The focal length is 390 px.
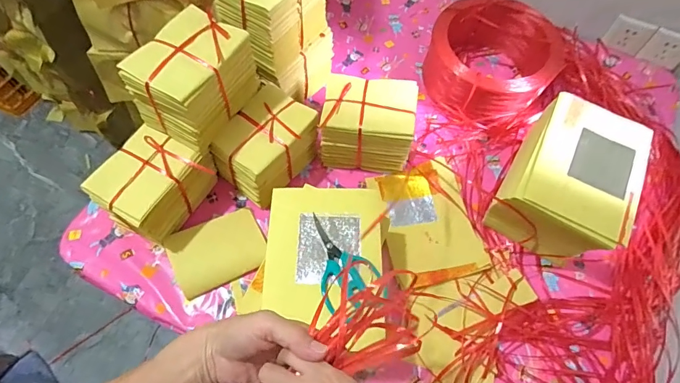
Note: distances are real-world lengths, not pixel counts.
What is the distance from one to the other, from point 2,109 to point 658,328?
2234 mm

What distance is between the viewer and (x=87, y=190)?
1.953 feet

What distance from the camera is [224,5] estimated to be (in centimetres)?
65.7

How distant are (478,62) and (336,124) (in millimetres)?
447

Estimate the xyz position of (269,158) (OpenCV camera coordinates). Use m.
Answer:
(-0.117, -0.055, 0.641)

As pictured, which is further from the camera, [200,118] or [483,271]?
[483,271]

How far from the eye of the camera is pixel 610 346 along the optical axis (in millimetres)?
620

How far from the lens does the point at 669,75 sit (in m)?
0.92

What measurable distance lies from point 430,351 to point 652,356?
1.154ft

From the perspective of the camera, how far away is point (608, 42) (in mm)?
937

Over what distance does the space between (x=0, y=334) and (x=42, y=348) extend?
175 millimetres

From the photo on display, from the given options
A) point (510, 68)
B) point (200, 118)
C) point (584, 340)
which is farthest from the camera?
point (510, 68)

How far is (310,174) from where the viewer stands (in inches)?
30.49

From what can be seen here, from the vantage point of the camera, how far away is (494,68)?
0.92 m

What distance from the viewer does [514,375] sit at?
616mm

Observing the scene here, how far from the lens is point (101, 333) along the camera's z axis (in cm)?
132.7

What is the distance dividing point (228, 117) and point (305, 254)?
0.898 ft

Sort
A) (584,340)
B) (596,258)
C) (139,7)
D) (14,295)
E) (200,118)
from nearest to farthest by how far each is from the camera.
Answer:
(200,118) < (584,340) < (596,258) < (139,7) < (14,295)

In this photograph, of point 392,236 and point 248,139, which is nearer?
point 248,139

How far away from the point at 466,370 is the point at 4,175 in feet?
5.90

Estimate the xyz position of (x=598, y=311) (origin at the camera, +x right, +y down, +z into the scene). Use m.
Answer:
(0.442, 0.205, 0.663)

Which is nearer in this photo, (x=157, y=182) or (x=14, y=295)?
(x=157, y=182)

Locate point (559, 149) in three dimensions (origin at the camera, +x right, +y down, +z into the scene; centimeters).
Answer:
(35.7, -6.8, 63.0)
